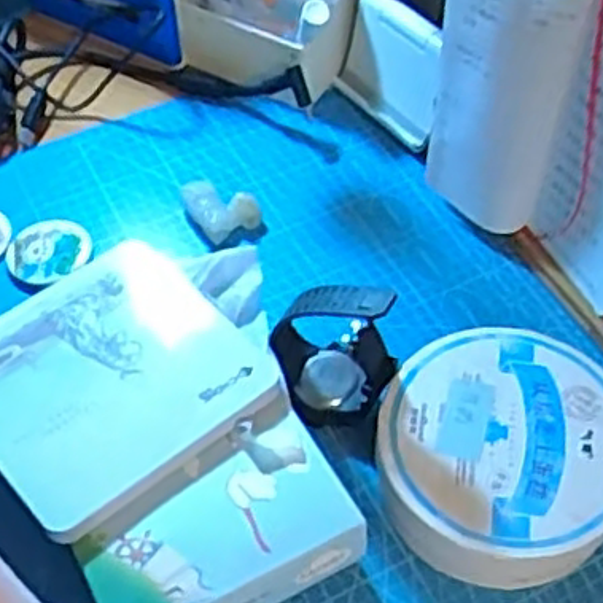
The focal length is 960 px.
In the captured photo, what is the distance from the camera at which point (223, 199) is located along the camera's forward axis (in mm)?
689

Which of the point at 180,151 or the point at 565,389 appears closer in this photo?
the point at 565,389

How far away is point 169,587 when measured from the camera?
0.472 meters

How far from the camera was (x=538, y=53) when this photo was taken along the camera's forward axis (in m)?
0.567

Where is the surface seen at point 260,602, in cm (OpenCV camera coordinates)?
(-2.1, 15.3, 48.7)

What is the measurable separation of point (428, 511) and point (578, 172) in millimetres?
248

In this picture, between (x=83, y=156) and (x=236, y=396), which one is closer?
(x=236, y=396)

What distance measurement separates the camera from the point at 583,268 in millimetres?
632

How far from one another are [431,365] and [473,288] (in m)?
0.123

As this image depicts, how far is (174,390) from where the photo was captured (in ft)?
1.756

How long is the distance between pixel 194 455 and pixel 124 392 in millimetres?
56

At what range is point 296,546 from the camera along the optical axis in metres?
0.485

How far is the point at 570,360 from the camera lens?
0.557 meters

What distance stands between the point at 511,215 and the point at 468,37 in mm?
134

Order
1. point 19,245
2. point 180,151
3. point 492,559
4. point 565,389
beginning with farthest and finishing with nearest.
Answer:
point 180,151
point 19,245
point 565,389
point 492,559

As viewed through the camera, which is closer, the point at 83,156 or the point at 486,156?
the point at 486,156

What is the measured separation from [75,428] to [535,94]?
13.29 inches

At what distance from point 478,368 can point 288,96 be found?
31.9 cm

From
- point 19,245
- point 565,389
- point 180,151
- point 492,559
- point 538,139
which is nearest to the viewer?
point 492,559

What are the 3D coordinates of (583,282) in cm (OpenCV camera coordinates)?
(18.7, -1.3, 63.5)

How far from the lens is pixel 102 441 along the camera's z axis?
1.673ft

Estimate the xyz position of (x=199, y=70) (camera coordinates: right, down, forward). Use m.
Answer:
(-0.084, -0.190, 0.803)

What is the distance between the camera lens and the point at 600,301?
0.627 meters
